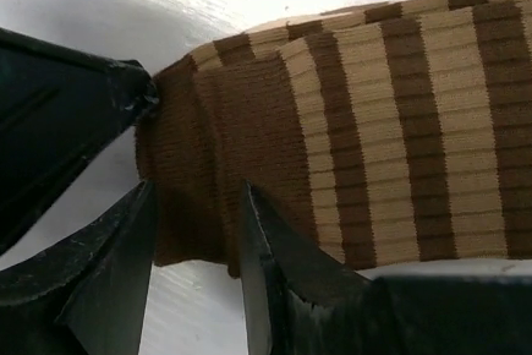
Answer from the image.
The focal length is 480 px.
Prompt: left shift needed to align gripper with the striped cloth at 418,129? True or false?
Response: False

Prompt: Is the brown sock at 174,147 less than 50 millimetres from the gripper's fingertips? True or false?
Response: True

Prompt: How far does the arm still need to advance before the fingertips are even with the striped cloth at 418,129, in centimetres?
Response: 1.6 centimetres

